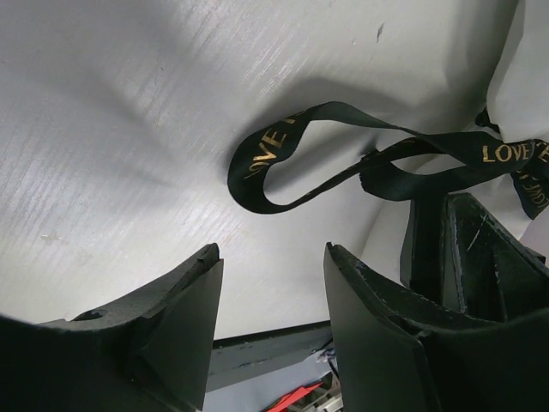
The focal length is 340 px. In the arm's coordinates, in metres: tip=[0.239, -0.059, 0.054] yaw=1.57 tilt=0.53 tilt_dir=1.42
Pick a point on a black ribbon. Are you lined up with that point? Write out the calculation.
Black ribbon: pixel (486, 158)
Going straight down, the gripper lands at: (233, 196)
Gap right in the picture ~ 0.123 m
Gap up in the picture ~ 0.006 m
Picture right, in the arm's axes = (cos(yaw), sin(yaw)) = (cos(1.57), sin(1.57)) = (0.001, 1.000)
Picture up, in the arm's axes = (-sin(yaw), cos(yaw)) = (-1.000, 0.001)
Move = gap right * picture right + gap up * picture up = 0.123 * (0.001, 1.000) + 0.006 * (-1.000, 0.001) = (-0.006, 0.123) m
New position = tip + move = (0.239, -0.059) + (-0.006, 0.123) = (0.233, 0.064) m
Distance to move = sqrt((-0.006)**2 + 0.123**2) = 0.123 m
Lined up (within 0.02 m)? 0.123 >= 0.02, so no
